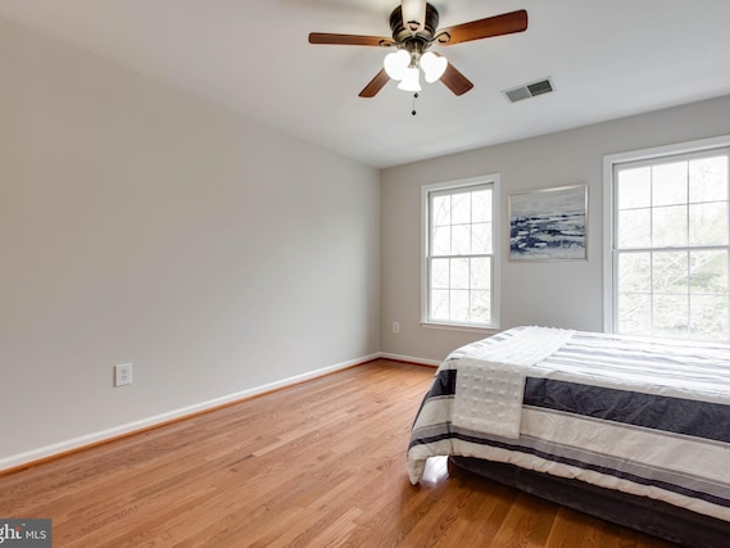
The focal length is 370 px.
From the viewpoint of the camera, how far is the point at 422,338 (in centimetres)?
444

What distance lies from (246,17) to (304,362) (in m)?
2.94

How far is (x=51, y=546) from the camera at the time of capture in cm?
148

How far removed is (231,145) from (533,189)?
9.50 feet

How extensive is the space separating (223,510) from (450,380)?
1.25m

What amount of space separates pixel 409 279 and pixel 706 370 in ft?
10.0

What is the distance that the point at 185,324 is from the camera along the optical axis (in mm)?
2858

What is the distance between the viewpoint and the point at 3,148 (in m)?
2.08

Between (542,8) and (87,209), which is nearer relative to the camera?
(542,8)

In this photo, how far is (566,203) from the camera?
11.4 feet

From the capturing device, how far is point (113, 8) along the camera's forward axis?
1.98 meters

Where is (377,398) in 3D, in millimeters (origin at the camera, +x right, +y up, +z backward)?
(117, -1097, -3229)

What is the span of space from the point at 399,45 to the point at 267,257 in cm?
214

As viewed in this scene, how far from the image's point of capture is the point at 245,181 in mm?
3284

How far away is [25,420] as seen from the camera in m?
2.13

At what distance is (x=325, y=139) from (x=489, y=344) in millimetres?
2649

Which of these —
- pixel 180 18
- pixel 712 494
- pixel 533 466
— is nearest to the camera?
pixel 712 494

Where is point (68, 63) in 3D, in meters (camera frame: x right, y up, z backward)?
(-1.82, 1.29, -2.30)

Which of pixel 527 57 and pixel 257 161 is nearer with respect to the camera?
pixel 527 57

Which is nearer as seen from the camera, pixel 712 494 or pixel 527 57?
pixel 712 494

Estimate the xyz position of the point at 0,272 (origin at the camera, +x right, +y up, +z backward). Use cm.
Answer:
(-200, 1, -206)

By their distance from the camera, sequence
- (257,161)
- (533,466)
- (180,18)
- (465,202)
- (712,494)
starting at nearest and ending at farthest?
(712,494), (533,466), (180,18), (257,161), (465,202)

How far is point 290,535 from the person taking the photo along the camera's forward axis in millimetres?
1520
